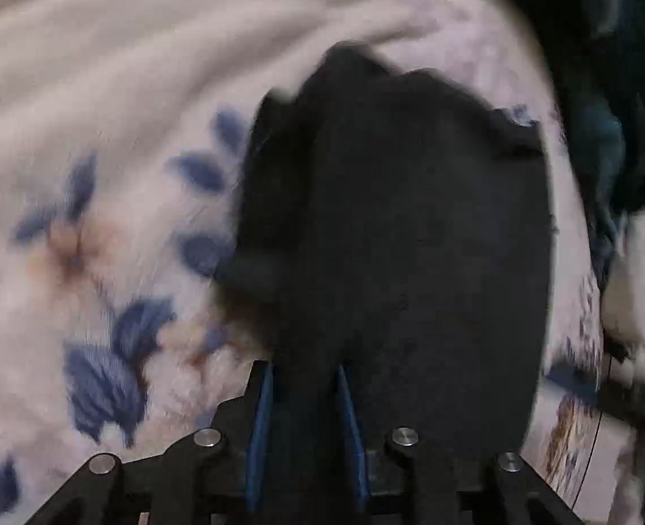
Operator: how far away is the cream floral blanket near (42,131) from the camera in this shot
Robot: About 8.8 centimeters from the camera.
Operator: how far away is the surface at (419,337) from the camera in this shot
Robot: About 15.1 centimeters from the camera.
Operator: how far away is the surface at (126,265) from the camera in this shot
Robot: About 10.6 centimeters from the camera.
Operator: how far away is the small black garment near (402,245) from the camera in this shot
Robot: About 15.2 centimeters from the camera.
